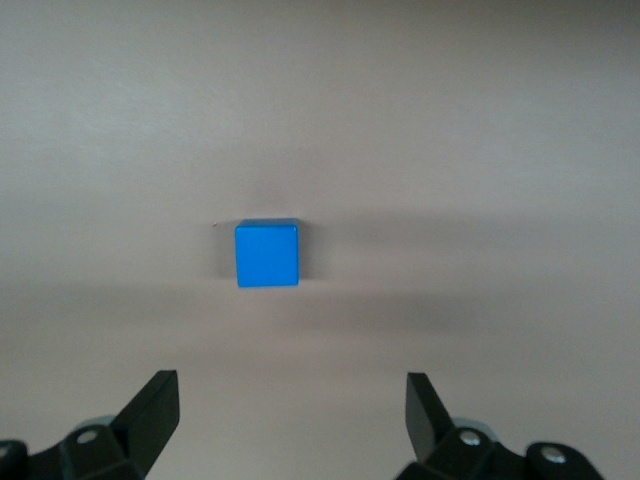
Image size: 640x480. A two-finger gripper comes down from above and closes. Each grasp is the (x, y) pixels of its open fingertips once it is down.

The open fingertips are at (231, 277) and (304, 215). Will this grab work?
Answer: Yes

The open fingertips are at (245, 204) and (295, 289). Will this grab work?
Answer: Yes

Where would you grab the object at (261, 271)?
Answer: [[228, 249], [310, 249]]

